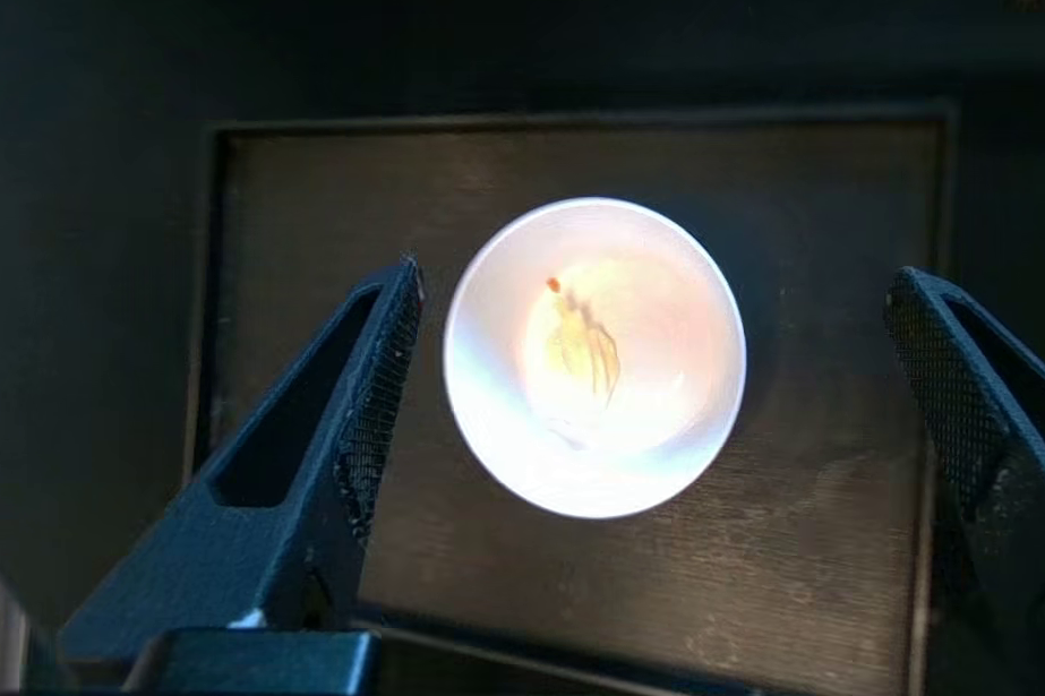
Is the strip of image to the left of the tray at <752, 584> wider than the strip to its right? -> Yes.
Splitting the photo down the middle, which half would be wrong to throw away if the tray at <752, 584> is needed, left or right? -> Right.
